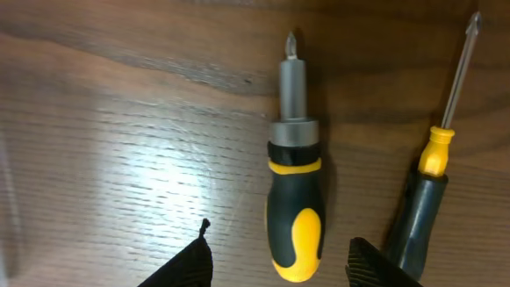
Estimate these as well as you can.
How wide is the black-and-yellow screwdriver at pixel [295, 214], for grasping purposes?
0.023 meters.

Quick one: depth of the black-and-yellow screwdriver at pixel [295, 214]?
0.129 meters.

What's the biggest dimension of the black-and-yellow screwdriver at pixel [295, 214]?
0.117 meters.

